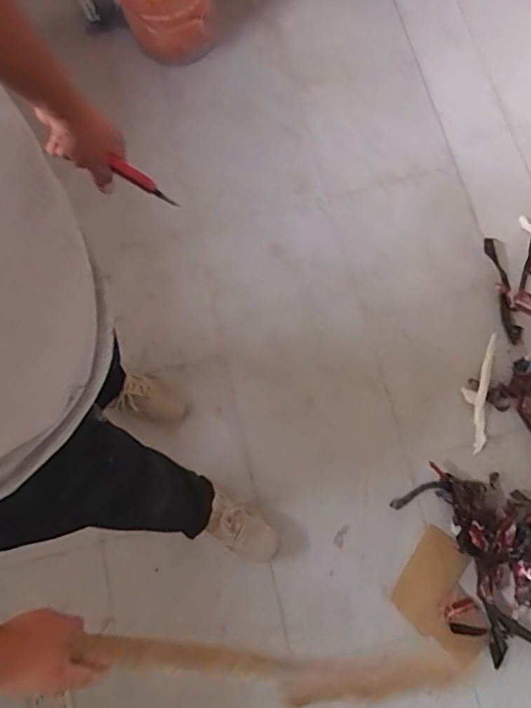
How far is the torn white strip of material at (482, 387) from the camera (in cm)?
145.8
